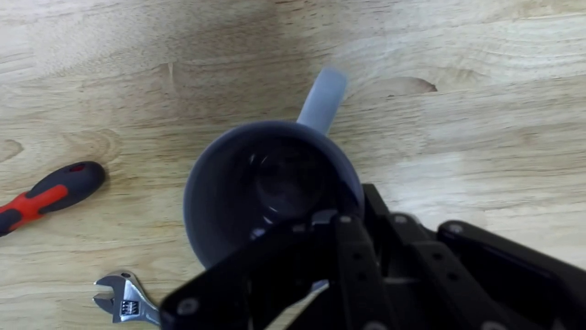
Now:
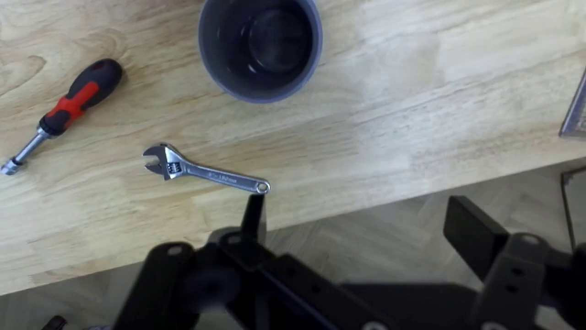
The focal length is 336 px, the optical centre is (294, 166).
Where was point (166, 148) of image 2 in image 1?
[128, 281]
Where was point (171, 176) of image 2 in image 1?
[122, 318]
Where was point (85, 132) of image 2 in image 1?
[37, 237]
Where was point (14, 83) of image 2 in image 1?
out of view
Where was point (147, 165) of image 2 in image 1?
[97, 296]
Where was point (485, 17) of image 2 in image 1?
[543, 204]
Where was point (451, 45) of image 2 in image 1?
[500, 227]
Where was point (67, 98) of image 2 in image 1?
[26, 196]
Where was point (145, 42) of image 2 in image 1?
[143, 151]
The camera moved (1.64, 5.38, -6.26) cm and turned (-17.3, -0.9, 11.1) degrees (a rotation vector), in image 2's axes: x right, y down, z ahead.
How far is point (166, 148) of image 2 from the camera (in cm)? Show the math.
Same point in image 1: (128, 281)
Lens distortion: small
Without the rotation = (128, 281) rotated by (17.3, 0.9, -11.1) degrees = (159, 202)
Parallax in y = 202 - 148 = 54 px
Pixels from centre = 202 - 166 = 36 px
Depth = (focal length * move down - pixels from centre * move ahead) / parallax = (336 * 5.38 - 36 * (-6.26)) / 54 = (1807.68 - (-225.36)) / 54 = 2033.04 / 54 = 37.6 cm
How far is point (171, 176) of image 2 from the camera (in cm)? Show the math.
Same point in image 1: (122, 318)
Lens distortion: small
Without the rotation = (122, 318) rotated by (17.3, 0.9, -11.1) degrees = (164, 233)
Parallax in y = 233 - 176 = 57 px
Pixels from centre = 233 - 166 = 67 px
Depth = (focal length * move down - pixels from centre * move ahead) / parallax = (336 * 5.38 - 67 * (-6.26)) / 57 = (1807.68 - (-419.42)) / 57 = 2227.1 / 57 = 39.1 cm
